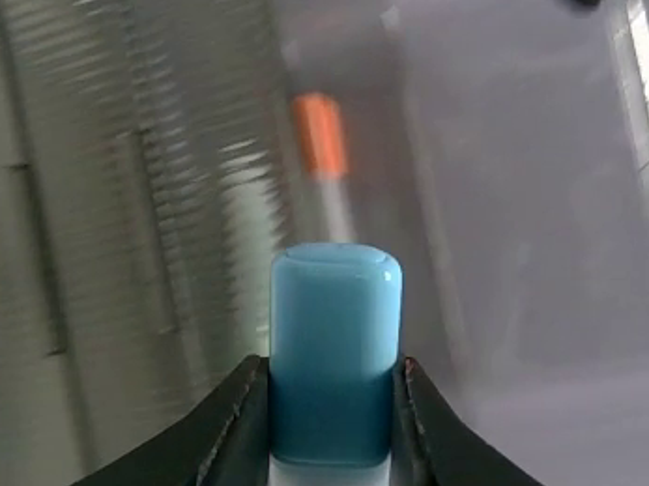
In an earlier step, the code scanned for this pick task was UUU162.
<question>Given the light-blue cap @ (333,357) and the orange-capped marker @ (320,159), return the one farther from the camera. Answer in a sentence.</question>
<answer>Measured from the camera, the farther of the light-blue cap @ (333,357) and the orange-capped marker @ (320,159) is the orange-capped marker.</answer>
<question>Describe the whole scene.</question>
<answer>Dark gripper fingers hold an upright object with a glossy blue cap and a white part below it. Behind it lies a blurry white object with an orange end, next to a ribbed, greenish-grey surface on the left and a smooth grey surface on the right.</answer>
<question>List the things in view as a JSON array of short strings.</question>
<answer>["blue-capped object", "orange-tipped object", "dark gripper fingers", "ribbed translucent surface", "smooth grey surface"]</answer>
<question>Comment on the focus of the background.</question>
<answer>Soft and blurry.</answer>
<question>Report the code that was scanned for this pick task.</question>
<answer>The scanned code was UUU162.</answer>
